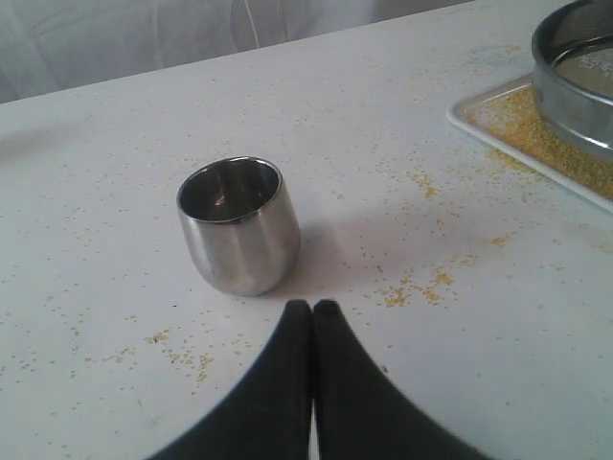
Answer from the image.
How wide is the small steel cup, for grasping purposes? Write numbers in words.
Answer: seven centimetres
